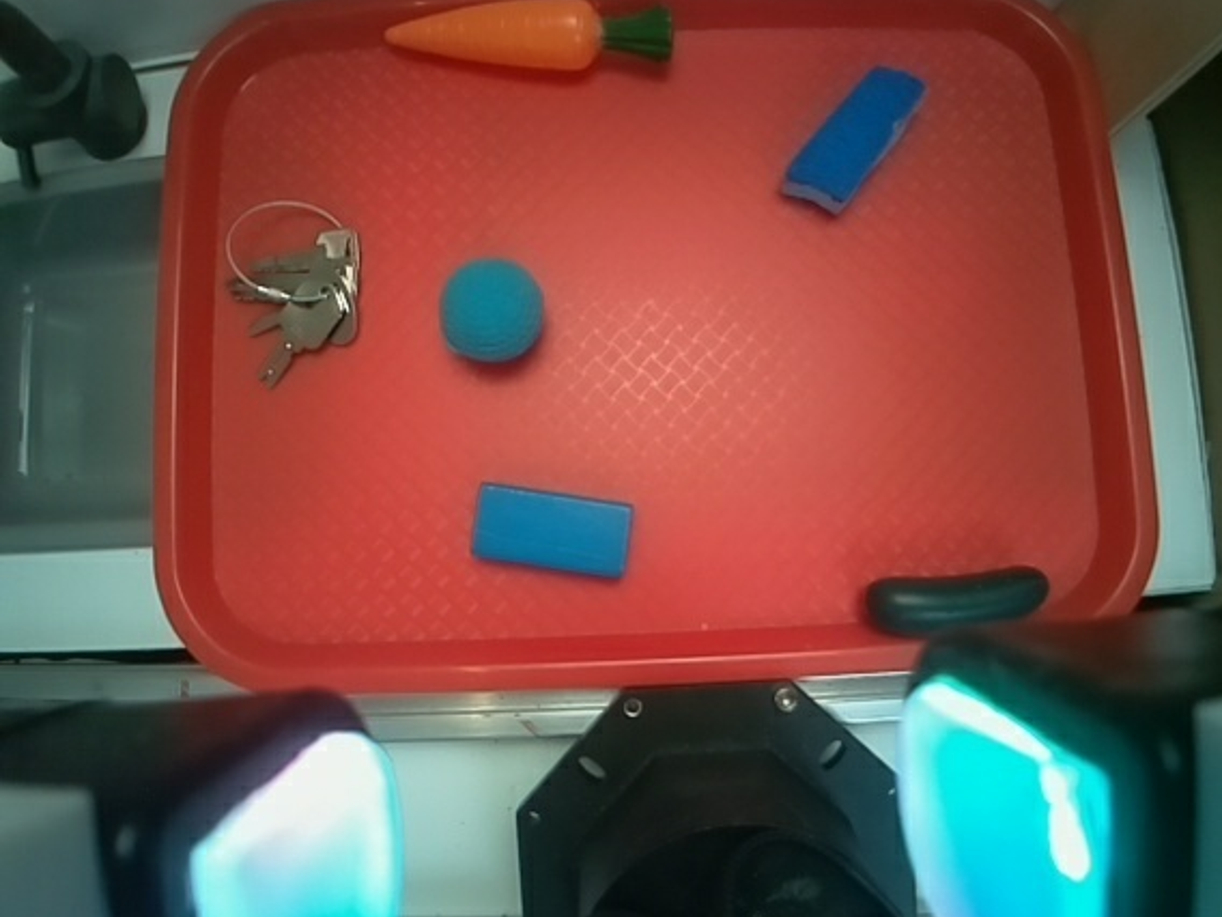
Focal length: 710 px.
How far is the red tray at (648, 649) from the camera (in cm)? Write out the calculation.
True span ≈ 40.1 cm
Edges: (158, 349), (1130, 312)
Span in the image = √((1130 - 158)² + (349 - 312)²) = 973 px
Depth = focal length · true span / span in the image = 710 · 40.1 / 973 = 29.3 cm
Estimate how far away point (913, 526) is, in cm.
29.0
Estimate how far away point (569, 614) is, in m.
0.286
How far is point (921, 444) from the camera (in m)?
0.293
